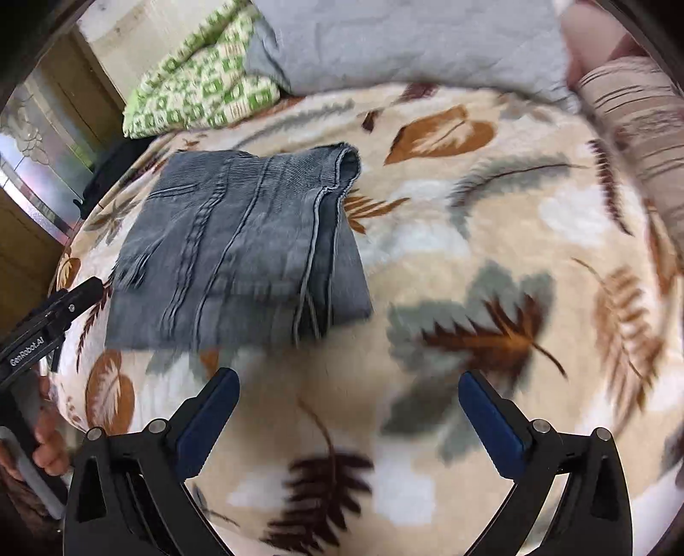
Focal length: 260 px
**Question:** Would the spot at pixel (420, 479) be more than 8 centimeters from the camera in this shot? Return JSON.
**Answer:** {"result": true}

**Question:** What's the camera's distance to the spot at pixel (234, 173) in cm? Return JSON.
**Answer:** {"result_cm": 19.8}

**Question:** What distance is there between the spot at pixel (240, 377) and the spot at pixel (212, 436) in cm? Return JSON.
**Answer:** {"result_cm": 10.7}

**Question:** Along the viewing direction, how far away is the spot at pixel (298, 102) in cm? Return JSON.
**Answer:** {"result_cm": 37.9}

**Question:** What distance is there between the spot at pixel (360, 239) and the spot at pixel (420, 479) in cm? Return JSON.
**Answer:** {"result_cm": 18.6}

**Question:** Which has the larger depth value, the spot at pixel (240, 377) or the spot at pixel (360, 239)? Return JSON.
**Answer:** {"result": "spot at pixel (360, 239)"}

**Question:** Estimate the camera's range to the spot at pixel (212, 436). Measure in cm. Return JSON.
**Answer:** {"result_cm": 7.6}

**Question:** Find out if the spot at pixel (318, 132) is farther than 40 centimeters from the camera
Return JSON.
**Answer:** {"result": false}

